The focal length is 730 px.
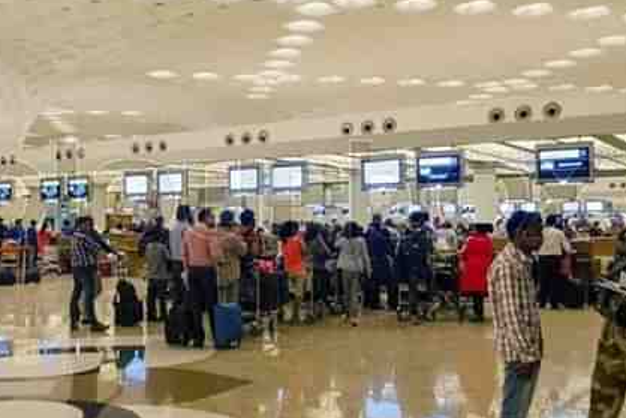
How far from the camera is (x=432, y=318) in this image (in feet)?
36.2

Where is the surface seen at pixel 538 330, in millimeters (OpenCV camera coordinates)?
(1175, 634, 3938)

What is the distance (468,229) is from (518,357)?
1147 cm

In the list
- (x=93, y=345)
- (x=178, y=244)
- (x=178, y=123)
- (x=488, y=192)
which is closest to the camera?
(x=93, y=345)

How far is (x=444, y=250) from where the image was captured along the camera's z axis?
12.4 m

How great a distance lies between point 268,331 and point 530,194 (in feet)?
59.1

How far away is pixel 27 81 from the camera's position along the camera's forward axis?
19.2 meters

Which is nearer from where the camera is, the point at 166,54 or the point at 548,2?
the point at 548,2

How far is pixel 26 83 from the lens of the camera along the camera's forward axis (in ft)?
62.9

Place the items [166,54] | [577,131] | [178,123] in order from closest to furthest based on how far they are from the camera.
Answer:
[577,131] < [166,54] < [178,123]

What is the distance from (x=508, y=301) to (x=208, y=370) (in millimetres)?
3785

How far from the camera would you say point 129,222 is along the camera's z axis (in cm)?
2212

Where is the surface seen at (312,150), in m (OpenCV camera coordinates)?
(-0.02, -1.24, 15.49)

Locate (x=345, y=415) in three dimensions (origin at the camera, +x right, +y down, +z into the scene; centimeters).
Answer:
(23, 153, 546)

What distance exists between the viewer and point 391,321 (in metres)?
10.7

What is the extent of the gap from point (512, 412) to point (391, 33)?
42.2 feet

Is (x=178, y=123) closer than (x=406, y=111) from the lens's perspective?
No

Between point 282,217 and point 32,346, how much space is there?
11.5 meters

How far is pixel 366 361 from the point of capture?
24.8ft

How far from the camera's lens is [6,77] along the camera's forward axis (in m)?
18.4

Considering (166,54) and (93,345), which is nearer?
(93,345)

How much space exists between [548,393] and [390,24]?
10.3 metres

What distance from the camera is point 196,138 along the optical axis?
1811 cm
